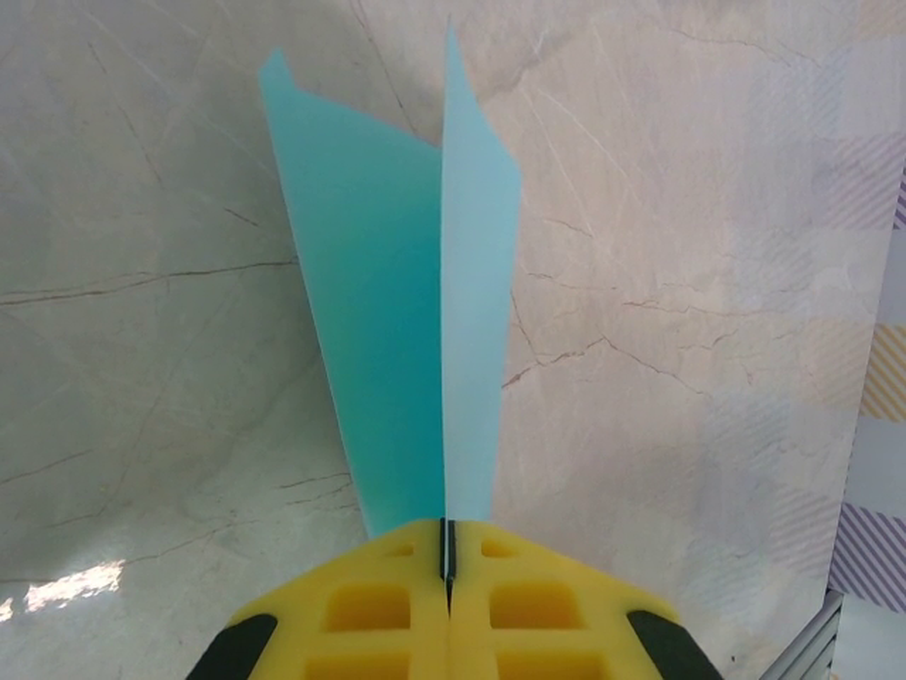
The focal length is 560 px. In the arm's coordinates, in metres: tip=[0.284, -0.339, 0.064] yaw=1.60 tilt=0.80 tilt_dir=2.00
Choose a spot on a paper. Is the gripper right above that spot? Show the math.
Paper: pixel (394, 220)
Going straight down, the gripper lands at: (311, 475)
Error right in the image ≈ 0.019 m
Error up in the image ≈ 0.056 m
Image right, in the arm's axes = (cos(yaw), sin(yaw)) = (cos(1.60), sin(1.60)) = (-0.029, 1.000)
Image up, in the arm's axes = (-sin(yaw), cos(yaw)) = (-1.000, -0.029)
Move = error right × image right + error up × image up = 0.019 × (-0.029, 1.000) + 0.056 × (-1.000, -0.029) = (-0.057, 0.017) m
Goal = tip + move = (0.284, -0.339) + (-0.057, 0.017) = (0.227, -0.322) m
Distance to move = √((-0.057)² + 0.017²) = 0.059 m
Lined up (within 0.02 m)? 0.059 ≥ 0.02, so no
